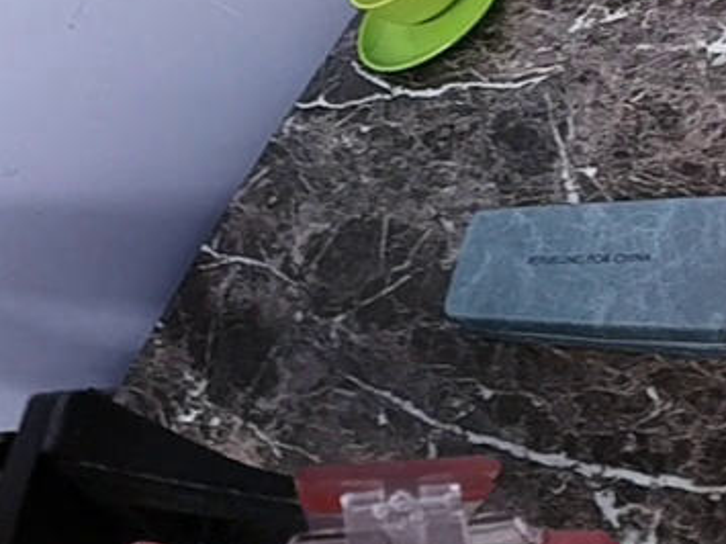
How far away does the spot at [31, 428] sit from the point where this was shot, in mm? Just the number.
148
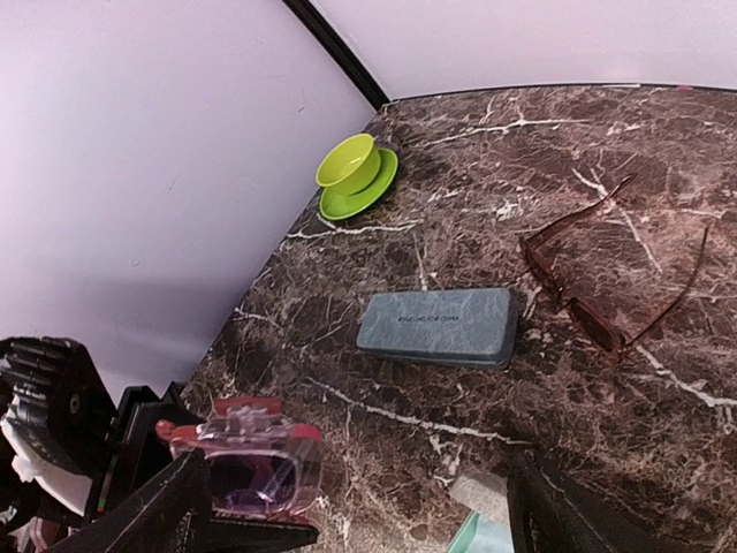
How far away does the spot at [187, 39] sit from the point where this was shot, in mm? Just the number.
554
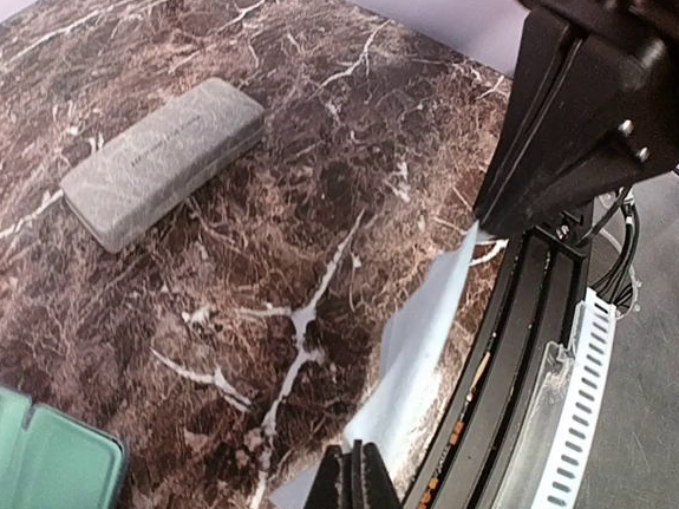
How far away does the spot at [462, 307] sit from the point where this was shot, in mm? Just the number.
287
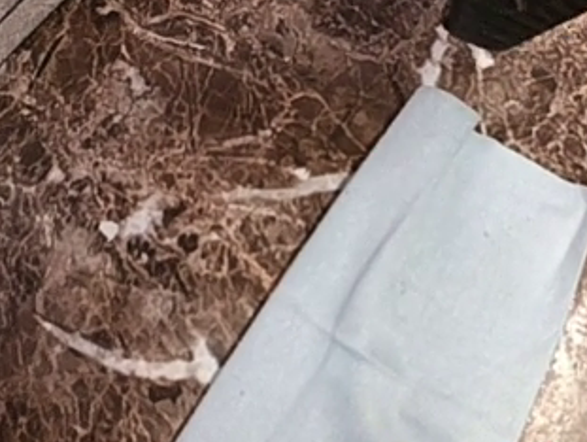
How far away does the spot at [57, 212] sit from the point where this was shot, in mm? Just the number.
175
